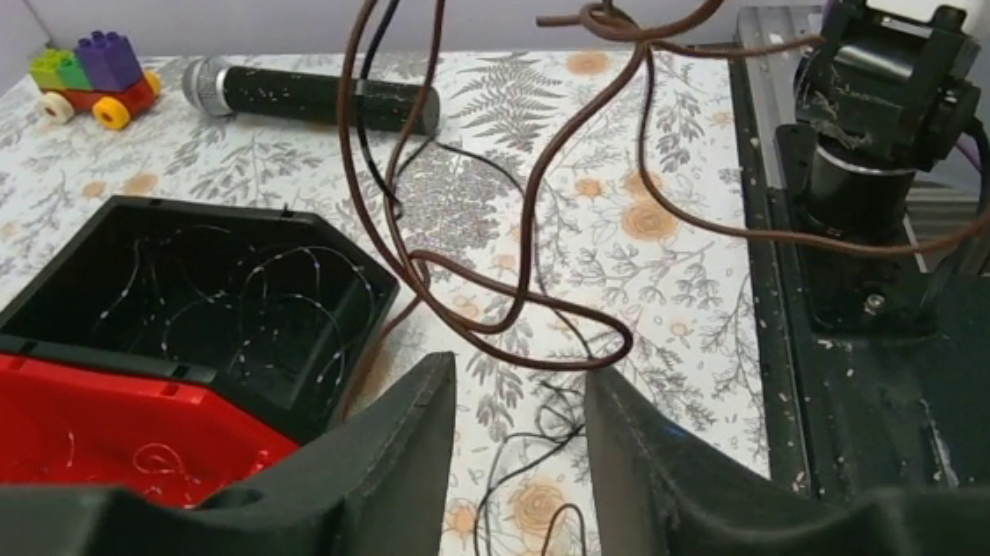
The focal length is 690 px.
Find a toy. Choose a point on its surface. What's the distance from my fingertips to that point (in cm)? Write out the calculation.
Where the fingertips would meet: at (519, 373), depth: about 14.9 cm
Toy: at (101, 80), depth: about 60.0 cm
Forward = object depth - fingertip depth = 60.0 - 14.9 = 45.1 cm
Right of the fingertips: about -37.3 cm
Down from the fingertips: about -20.2 cm
Total distance = sqrt(forward^2 + right^2 + down^2) = sqrt(45.1^2 + (-37.3)^2 + (-20.2)^2) = 61.9 cm
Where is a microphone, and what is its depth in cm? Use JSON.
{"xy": [220, 88], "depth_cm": 58.4}
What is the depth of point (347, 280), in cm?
40.3
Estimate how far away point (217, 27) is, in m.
0.72
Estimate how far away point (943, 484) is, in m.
0.34
